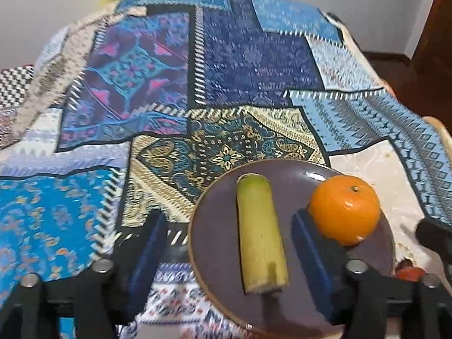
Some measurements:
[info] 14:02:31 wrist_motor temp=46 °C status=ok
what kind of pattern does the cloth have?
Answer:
patchwork of floral and ornate prints
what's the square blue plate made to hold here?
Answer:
the plate is actually round and dark brownish-purple, and it's holding an orange fruit and a long green item.
what is distance of the object at 262,239 to the camera
Use centimeters. Roughly is fine.
Answer:
~20 cm.
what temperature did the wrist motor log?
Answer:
46 °C
Width of the object at 262,239 please. Use centimeters. Roughly is fine.
Answer:
~3 cm.
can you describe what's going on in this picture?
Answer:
a dark round plate holding an orange fruit and a long green piece of produce sits on a colorful patchwork cloth. dark gripper fingers reach in from the bottom of the view, and there's something reddish near the plate's right edge.
